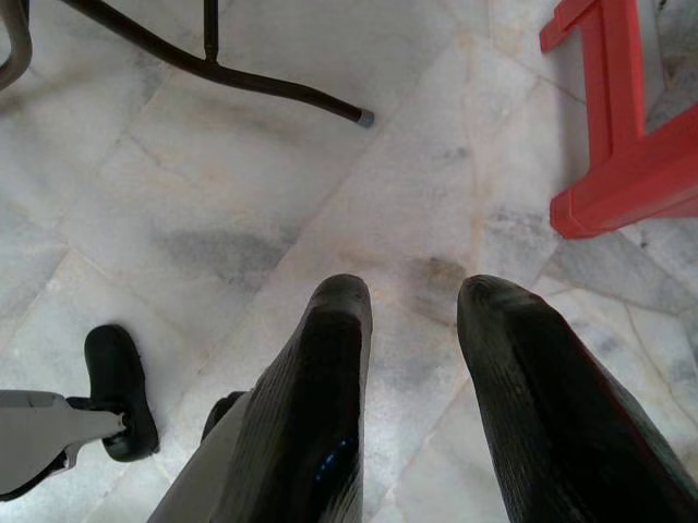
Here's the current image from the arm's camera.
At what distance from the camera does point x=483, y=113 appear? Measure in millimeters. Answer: 687 millimeters
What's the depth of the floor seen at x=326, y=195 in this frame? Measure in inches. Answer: 26.5 inches
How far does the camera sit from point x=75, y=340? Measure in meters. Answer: 0.655 meters
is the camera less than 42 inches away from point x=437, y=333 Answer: yes
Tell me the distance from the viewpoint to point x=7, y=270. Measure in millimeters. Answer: 671 millimeters
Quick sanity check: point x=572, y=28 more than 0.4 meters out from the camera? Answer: yes
